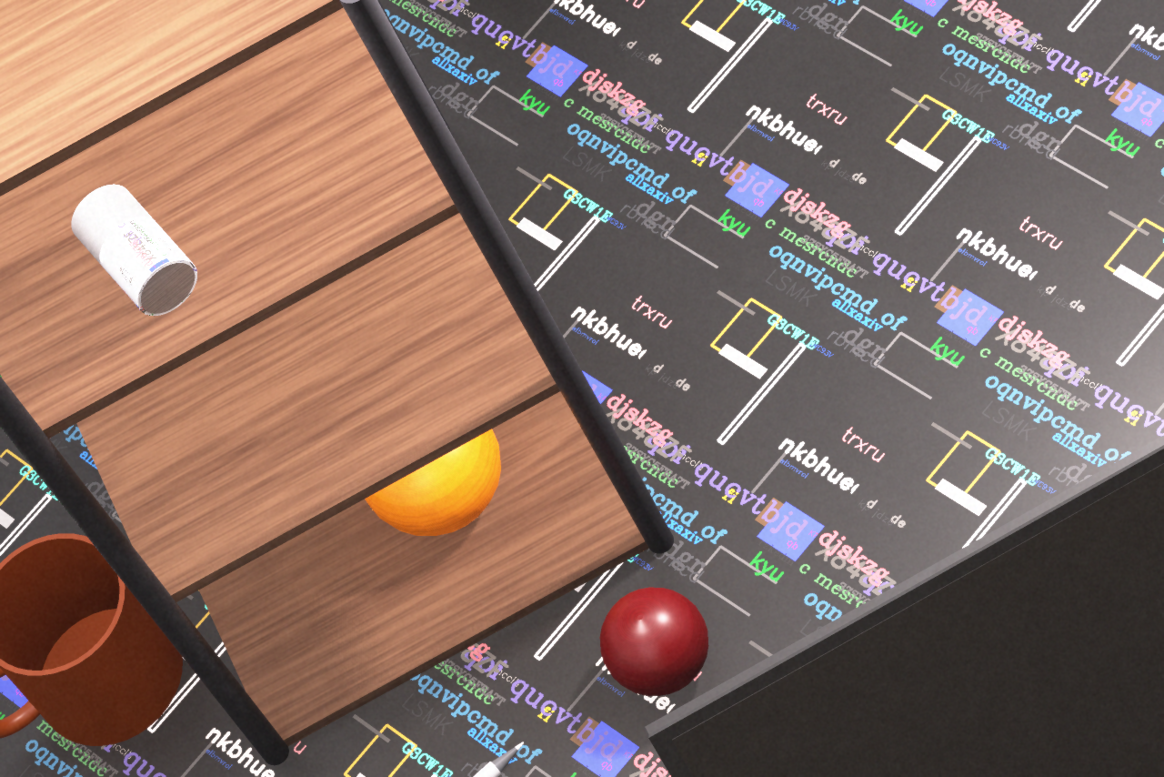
From the camera, how far is the ball @ <654, 641> in metres?
=> Its depth is about 2.25 metres.
How much farther from the camera is the surface at <484, 143> than the battery @ <134, 249> in metres?
=> Estimated 0.46 metres.
How far back from the lens is the surface at <491, 32> in metres?
=> It's 2.54 metres away.
Please tell me the depth of the surface at <648, 160> as seen from the camera. I need it in metres.
=> The camera is 2.47 metres from the surface at <648, 160>.
What's the 3D distance the ball @ <654, 641> to the battery @ <134, 249> in metres?
=> Close to 0.37 metres.
